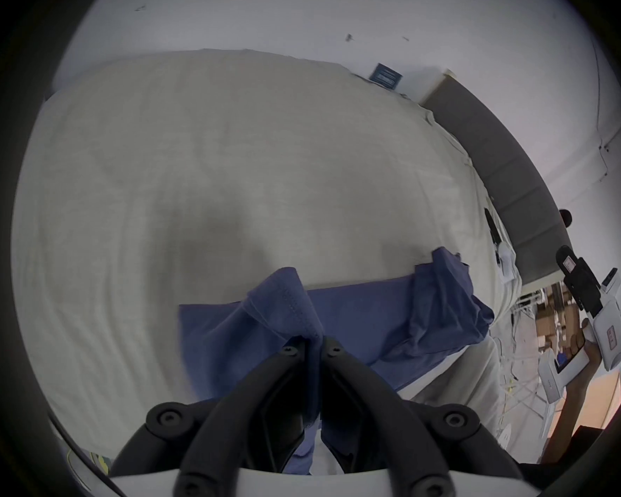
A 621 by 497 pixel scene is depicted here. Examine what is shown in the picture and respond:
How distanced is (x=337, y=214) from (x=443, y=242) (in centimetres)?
27.5

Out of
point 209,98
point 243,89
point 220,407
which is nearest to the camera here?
point 220,407

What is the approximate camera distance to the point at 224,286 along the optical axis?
19.7 cm

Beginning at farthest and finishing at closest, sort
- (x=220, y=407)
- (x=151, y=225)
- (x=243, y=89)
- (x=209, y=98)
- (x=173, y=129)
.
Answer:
(x=243, y=89) > (x=209, y=98) > (x=173, y=129) > (x=151, y=225) > (x=220, y=407)

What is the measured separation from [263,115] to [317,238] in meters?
0.274

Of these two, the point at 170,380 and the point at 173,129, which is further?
the point at 173,129

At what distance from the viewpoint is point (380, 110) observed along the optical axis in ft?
1.792

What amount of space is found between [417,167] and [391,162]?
114 mm

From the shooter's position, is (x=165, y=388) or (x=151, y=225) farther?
(x=151, y=225)

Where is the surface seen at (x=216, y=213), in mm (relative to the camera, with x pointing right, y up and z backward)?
(-114, 42, -223)

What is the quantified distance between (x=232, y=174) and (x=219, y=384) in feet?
0.835

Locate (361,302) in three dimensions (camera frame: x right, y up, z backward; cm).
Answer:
(6.4, -6.8, -24.1)

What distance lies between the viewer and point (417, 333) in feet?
0.764

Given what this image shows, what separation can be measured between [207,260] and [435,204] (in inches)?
19.58

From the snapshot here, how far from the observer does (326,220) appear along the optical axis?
0.922ft

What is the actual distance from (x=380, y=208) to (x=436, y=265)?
13.8cm

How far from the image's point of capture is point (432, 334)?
236 mm

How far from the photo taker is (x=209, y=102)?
293mm

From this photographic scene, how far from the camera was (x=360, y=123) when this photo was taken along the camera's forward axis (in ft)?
1.451

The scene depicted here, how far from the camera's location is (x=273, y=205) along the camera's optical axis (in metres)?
0.257

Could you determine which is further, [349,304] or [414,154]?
[414,154]

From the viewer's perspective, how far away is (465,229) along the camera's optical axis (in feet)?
1.488

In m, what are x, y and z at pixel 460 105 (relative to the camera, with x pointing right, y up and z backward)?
(0.770, 0.743, -0.653)
